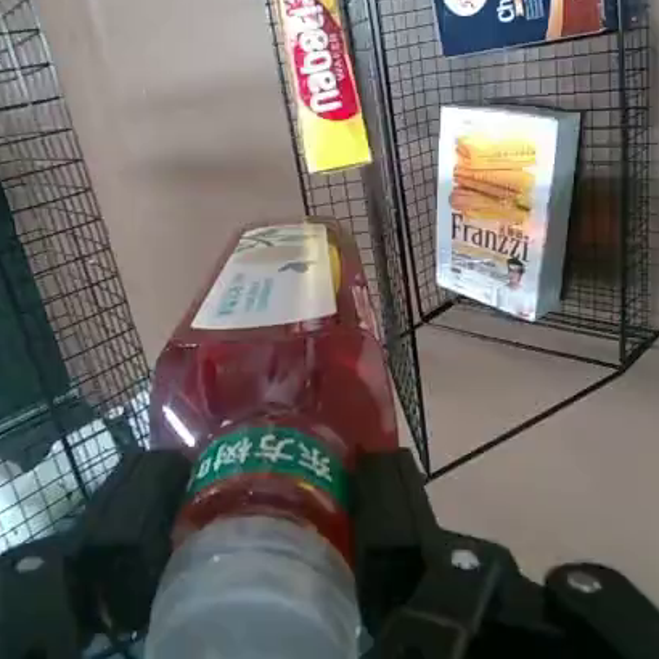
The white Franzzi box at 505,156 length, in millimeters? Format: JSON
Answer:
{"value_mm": 159}
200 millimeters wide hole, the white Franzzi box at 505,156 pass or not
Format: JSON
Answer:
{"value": true}
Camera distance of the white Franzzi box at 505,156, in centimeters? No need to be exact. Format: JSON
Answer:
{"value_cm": 45}
